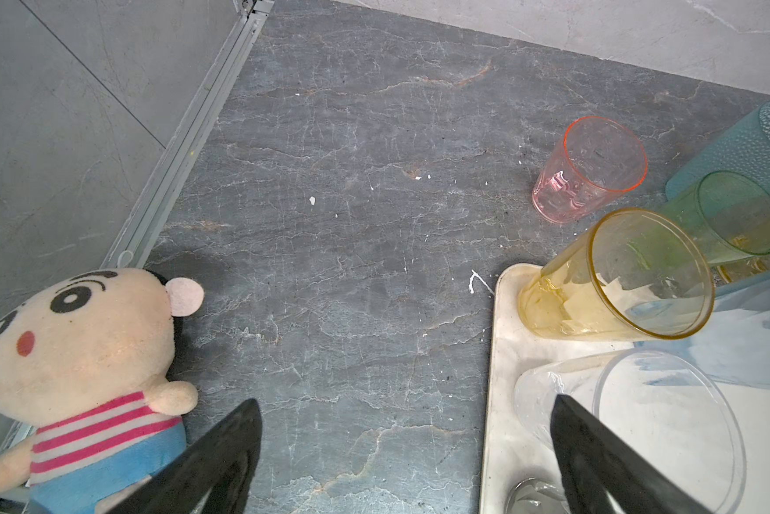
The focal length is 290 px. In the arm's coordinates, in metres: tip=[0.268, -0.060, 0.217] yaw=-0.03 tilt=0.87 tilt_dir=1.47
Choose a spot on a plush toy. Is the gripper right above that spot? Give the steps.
Plush toy: at (82, 348)
Spot straight below the gripper: (390, 397)
Error right in the image ≈ -0.214 m
Error up in the image ≈ 0.032 m
Image right, in the arm's axes = (cos(yaw), sin(yaw)) = (cos(-0.03), sin(-0.03)) = (1.000, -0.030)
Image up, in the arm's axes = (-sin(yaw), cos(yaw)) = (0.030, 1.000)
Move = error right × image right + error up × image up = -0.214 × (1.000, -0.030) + 0.032 × (0.030, 1.000) = (-0.213, 0.038) m
Target = tip + move = (0.268, -0.060) + (-0.213, 0.038) = (0.055, -0.022) m
Length of the move = √((-0.213)² + 0.038²) = 0.216 m
Lined up (within 0.02 m)? 0.216 ≥ 0.02, so no
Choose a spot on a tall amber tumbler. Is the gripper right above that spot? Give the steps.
Tall amber tumbler: at (626, 286)
Spot straight below the gripper: (390, 397)
Error right in the image ≈ 0.188 m
Error up in the image ≈ 0.079 m
Image right, in the arm's axes = (cos(yaw), sin(yaw)) = (cos(-0.03), sin(-0.03)) = (1.000, -0.030)
Image up, in the arm's axes = (-sin(yaw), cos(yaw)) = (0.030, 1.000)
Move = error right × image right + error up × image up = 0.188 × (1.000, -0.030) + 0.079 × (0.030, 1.000) = (0.190, 0.073) m
Target = tip + move = (0.268, -0.060) + (0.190, 0.073) = (0.458, 0.013) m
Length of the move = √(0.190² + 0.073²) = 0.204 m
Lined up (within 0.02 m)? 0.204 ≥ 0.02, so no
